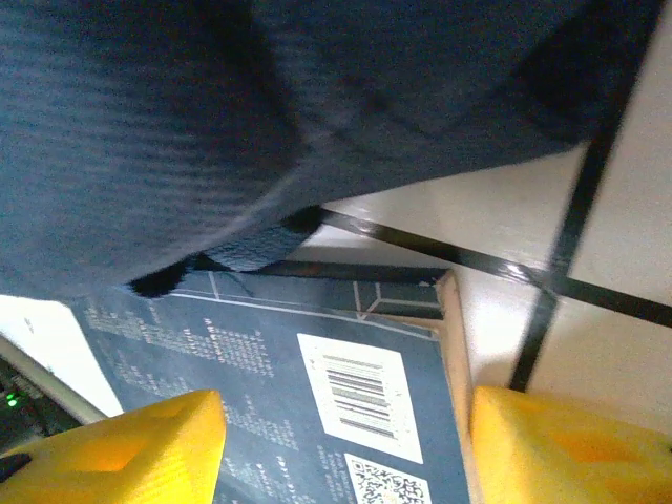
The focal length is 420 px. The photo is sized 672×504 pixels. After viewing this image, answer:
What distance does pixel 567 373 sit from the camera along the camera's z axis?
0.269ft

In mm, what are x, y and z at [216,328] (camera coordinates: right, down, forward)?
(-36, 22, 127)

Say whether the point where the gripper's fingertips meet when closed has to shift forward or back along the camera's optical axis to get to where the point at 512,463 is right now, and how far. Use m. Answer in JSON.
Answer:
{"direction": "back", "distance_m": 0.022}

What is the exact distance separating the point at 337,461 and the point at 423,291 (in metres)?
0.067

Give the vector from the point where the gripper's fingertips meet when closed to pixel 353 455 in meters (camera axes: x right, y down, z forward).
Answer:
(0.003, 0.021, 0.023)

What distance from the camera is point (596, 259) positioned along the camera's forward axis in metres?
0.070

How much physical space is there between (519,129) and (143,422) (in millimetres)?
81

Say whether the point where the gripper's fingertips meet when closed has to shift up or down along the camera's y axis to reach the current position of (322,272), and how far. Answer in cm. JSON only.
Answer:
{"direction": "up", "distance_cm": 3.1}

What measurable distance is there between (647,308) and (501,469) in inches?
1.52

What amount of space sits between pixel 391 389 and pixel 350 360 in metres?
0.012

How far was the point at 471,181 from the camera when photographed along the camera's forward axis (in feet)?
0.248

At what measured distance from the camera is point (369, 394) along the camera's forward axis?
10.1cm

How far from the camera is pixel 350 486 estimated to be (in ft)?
0.407

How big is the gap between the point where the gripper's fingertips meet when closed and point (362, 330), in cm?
1.8

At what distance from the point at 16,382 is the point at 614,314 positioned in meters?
0.455

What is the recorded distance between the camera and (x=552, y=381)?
85 millimetres

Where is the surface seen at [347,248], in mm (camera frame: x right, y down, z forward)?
(3, -2, 99)

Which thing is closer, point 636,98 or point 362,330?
point 636,98

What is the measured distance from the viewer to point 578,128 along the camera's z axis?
0.204ft

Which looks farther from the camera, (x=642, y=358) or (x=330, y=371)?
(x=330, y=371)

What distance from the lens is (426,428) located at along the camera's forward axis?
96 mm

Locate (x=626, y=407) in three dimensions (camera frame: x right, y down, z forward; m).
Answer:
(0.055, 0.029, 0.078)

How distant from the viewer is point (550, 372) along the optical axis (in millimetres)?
84

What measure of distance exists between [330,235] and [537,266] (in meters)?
0.046

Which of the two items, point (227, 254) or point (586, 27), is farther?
point (227, 254)
